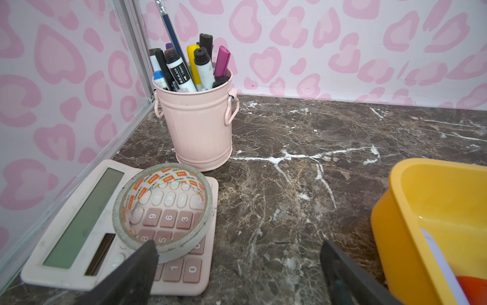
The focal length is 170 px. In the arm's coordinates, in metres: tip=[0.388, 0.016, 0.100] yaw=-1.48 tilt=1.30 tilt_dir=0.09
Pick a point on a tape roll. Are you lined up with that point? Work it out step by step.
Tape roll: pixel (166, 173)
Going straight down, the gripper lands at: (236, 288)
Gap right in the picture ≈ -0.083 m
Gap up in the picture ≈ 0.094 m
Picture right, in the arm's axes = (cos(yaw), sin(yaw)) = (cos(-1.48), sin(-1.48)) = (0.091, -0.996)
Picture up, in the arm's axes = (-sin(yaw), cos(yaw)) = (0.996, 0.091)
Move = gap right * picture right + gap up * picture up = -0.083 * (0.091, -0.996) + 0.094 * (0.996, 0.091) = (0.086, 0.091) m
Target = tip + move = (0.388, 0.016) + (0.086, 0.091) = (0.474, 0.107) m
Distance to move = sqrt(0.086^2 + 0.091^2) = 0.125 m
Lined up (within 0.02 m)? 0.125 >= 0.02, so no
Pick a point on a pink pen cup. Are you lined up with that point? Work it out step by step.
Pink pen cup: pixel (198, 116)
Going straight down, the gripper lands at: (236, 288)
Gap right in the picture ≈ -0.044 m
Gap up in the picture ≈ 0.130 m
Picture right, in the arm's axes = (cos(yaw), sin(yaw)) = (cos(-1.48), sin(-1.48)) = (0.091, -0.996)
Picture up, in the arm's axes = (-sin(yaw), cos(yaw)) = (0.996, 0.091)
Move = gap right * picture right + gap up * picture up = -0.044 * (0.091, -0.996) + 0.130 * (0.996, 0.091) = (0.125, 0.056) m
Target = tip + move = (0.388, 0.016) + (0.125, 0.056) = (0.513, 0.072) m
Distance to move = sqrt(0.125^2 + 0.056^2) = 0.137 m
Lined up (within 0.02 m)? 0.137 >= 0.02, so no
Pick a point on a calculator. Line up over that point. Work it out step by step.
Calculator: pixel (80, 250)
Going straight down, the gripper lands at: (236, 288)
Gap right in the picture ≈ -0.140 m
Gap up in the picture ≈ 0.020 m
Picture right, in the arm's axes = (cos(yaw), sin(yaw)) = (cos(-1.48), sin(-1.48)) = (0.091, -0.996)
Picture up, in the arm's axes = (-sin(yaw), cos(yaw)) = (0.996, 0.091)
Move = gap right * picture right + gap up * picture up = -0.140 * (0.091, -0.996) + 0.020 * (0.996, 0.091) = (0.007, 0.141) m
Target = tip + move = (0.388, 0.016) + (0.007, 0.141) = (0.395, 0.157) m
Distance to move = sqrt(0.007^2 + 0.141^2) = 0.141 m
Lined up to begin with (within 0.02 m)? 0.141 >= 0.02, so no
